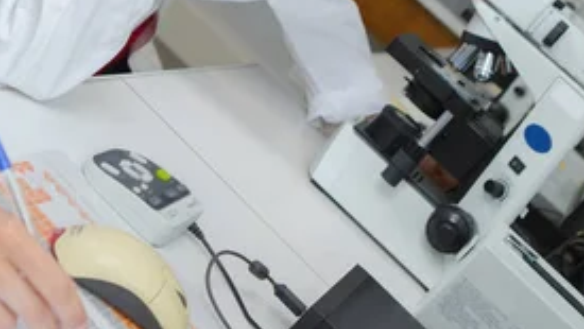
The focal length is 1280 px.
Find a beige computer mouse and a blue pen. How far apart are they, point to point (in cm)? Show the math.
Beige computer mouse: pixel (126, 279), depth ≈ 74.4 cm
Blue pen: pixel (15, 196), depth ≈ 74.9 cm
Gap across the image ≈ 8.0 cm
Depth gap = 74.9 - 74.4 = 0.5 cm
Straight-line distance = sqrt(gap across the image^2 + depth gap^2) = sqrt(8.0^2 + 0.5^2) = 8.0 cm
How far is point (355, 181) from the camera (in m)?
1.106
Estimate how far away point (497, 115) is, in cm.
109.0
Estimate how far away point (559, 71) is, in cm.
102.8
